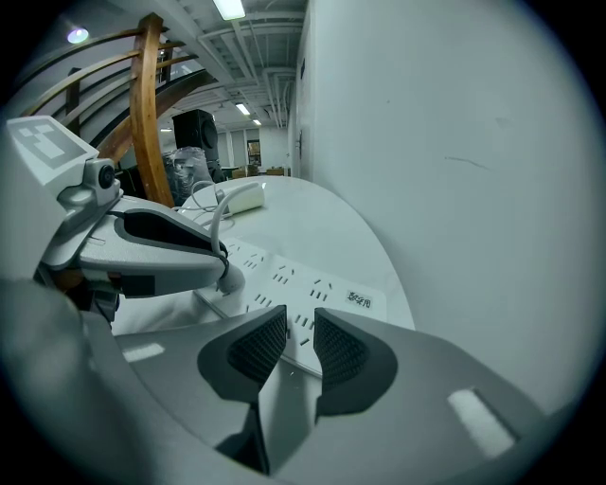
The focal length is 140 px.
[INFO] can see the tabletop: Yes.
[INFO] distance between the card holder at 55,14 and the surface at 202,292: Not in this picture.
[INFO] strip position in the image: 322,289
